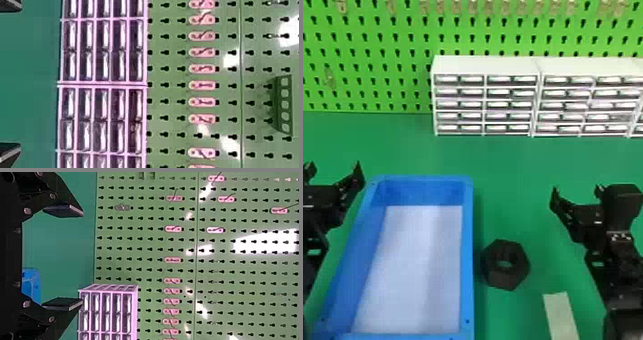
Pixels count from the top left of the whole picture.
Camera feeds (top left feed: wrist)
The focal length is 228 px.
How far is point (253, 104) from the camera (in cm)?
66.2
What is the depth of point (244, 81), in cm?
66.3
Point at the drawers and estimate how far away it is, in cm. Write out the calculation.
Position in the image: (103, 86)
Edges: (58, 77), (145, 78)
Apparent span = sqrt((145 - 58)^2 + (78 - 77)^2) = 87 px
True span ≈ 21.9 cm
Distance from the camera = focal length * true span / apparent span = 228 * 21.9 / 87 = 57.4 cm
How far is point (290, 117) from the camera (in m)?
0.58
